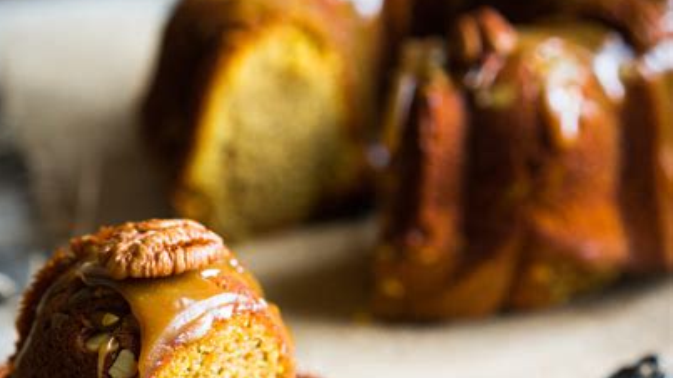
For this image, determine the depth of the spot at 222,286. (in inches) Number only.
18.8

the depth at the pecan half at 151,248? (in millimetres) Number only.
473

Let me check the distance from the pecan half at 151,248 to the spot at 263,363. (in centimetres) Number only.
4.1

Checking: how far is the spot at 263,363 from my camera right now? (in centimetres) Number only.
48.9

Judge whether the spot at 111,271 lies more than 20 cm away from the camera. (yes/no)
Yes

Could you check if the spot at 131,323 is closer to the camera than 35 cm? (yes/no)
No

